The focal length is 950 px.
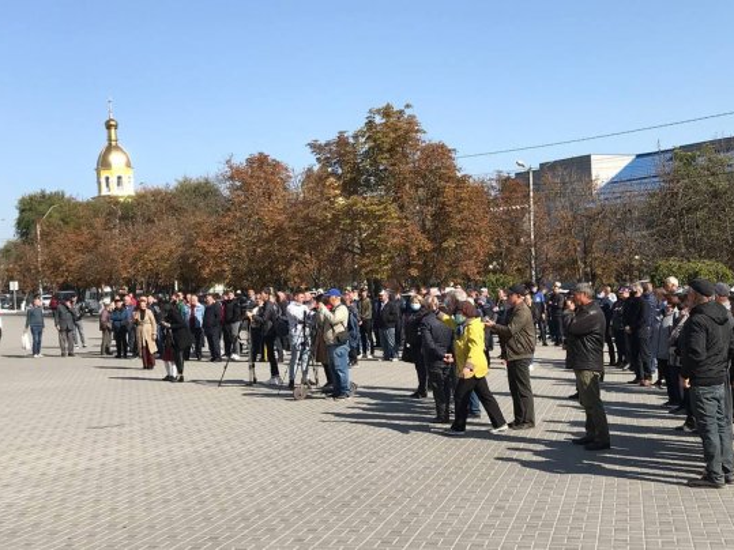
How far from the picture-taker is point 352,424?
41.4ft

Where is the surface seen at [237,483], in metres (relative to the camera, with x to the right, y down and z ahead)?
(-1.22, 1.97, 8.92)

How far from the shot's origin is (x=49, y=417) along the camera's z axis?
14035mm

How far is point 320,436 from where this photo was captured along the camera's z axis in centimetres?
1164

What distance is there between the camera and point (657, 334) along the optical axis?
14708 mm

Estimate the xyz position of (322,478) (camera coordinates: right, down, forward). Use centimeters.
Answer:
(-43, 195, 906)

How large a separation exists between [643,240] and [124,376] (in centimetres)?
3173

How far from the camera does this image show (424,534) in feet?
22.6

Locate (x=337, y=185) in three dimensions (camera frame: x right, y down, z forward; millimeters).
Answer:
(-1018, -3028, 32126)

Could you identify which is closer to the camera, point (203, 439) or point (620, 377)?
point (203, 439)

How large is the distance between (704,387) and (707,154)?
39801 mm

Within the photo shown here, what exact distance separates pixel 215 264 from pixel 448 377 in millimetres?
34598

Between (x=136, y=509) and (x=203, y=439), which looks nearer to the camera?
(x=136, y=509)

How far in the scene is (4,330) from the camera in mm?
47013

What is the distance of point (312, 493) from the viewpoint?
841 cm

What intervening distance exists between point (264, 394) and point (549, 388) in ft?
15.9

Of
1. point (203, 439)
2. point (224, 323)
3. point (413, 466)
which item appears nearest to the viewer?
point (413, 466)

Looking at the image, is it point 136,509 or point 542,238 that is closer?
point 136,509

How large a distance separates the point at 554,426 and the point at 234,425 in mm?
4238

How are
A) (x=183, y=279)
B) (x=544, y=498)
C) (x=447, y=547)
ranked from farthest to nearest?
(x=183, y=279)
(x=544, y=498)
(x=447, y=547)

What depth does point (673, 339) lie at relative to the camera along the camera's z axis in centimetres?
1184

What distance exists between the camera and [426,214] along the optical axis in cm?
3234

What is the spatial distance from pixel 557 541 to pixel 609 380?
1091 centimetres
